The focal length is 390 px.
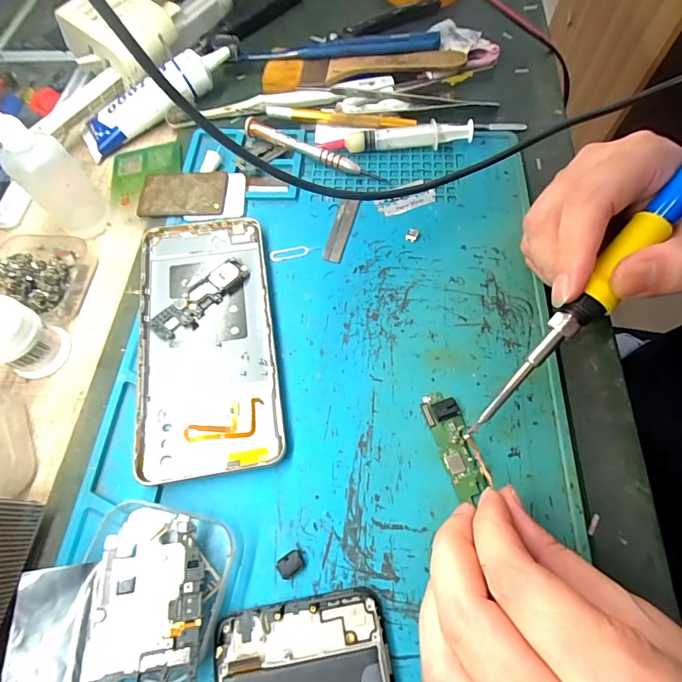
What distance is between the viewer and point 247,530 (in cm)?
19.3

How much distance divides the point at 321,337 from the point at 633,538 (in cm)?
18.3

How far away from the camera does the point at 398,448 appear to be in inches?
8.07

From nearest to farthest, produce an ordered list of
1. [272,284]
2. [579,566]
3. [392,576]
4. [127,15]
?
[579,566] → [392,576] → [272,284] → [127,15]

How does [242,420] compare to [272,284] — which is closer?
[242,420]

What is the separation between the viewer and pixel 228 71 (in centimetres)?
33.9

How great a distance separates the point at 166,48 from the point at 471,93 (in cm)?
24.7

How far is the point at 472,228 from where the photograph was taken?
26.2 centimetres

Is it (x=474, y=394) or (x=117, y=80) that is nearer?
(x=474, y=394)

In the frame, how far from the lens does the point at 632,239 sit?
0.18m

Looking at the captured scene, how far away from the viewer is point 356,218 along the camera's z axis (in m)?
0.27

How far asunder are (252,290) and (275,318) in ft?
0.08

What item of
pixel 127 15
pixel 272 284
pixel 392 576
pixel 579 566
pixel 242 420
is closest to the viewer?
pixel 579 566

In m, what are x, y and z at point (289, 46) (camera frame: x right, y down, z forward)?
(-0.047, -0.266, 0.353)

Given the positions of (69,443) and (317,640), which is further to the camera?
(69,443)

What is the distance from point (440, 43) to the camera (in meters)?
0.33

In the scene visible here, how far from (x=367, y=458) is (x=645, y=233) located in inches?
6.62

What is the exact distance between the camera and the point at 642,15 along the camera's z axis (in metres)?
0.64

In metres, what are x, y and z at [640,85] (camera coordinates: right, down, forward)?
(0.517, -0.442, 0.676)

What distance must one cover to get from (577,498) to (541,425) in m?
0.04

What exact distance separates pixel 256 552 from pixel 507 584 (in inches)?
4.45

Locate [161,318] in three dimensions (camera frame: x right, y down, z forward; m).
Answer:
(-0.107, -0.014, 0.233)

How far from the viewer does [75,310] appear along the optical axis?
0.837ft
